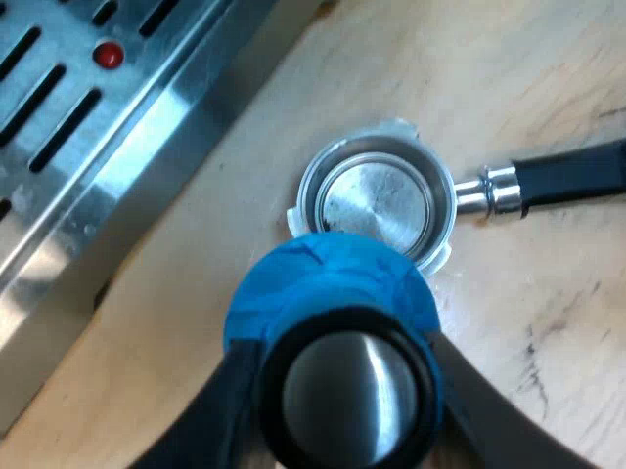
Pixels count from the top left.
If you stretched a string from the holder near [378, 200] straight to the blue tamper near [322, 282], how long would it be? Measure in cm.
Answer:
12.7 cm
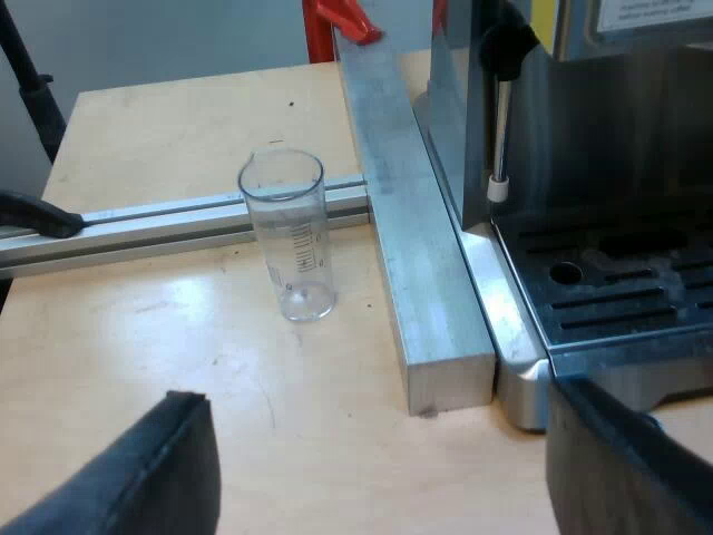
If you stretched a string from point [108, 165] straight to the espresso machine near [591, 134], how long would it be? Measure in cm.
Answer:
43.7 cm
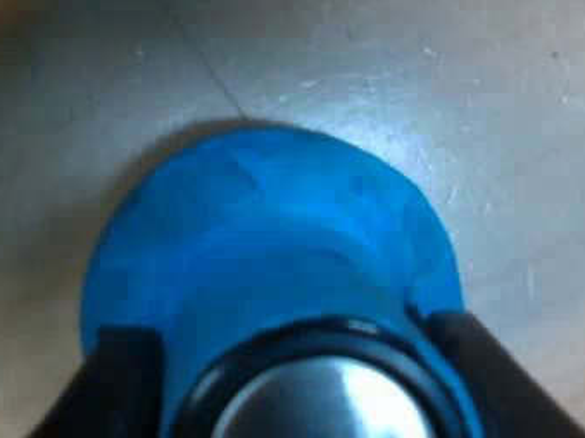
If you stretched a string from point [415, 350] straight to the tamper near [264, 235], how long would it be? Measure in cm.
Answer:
3.9 cm
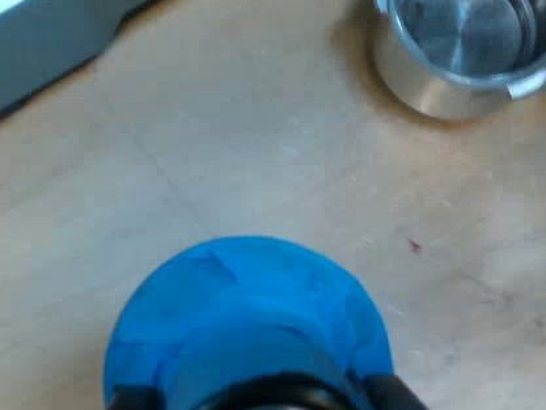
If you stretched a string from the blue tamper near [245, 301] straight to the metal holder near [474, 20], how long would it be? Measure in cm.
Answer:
19.5 cm
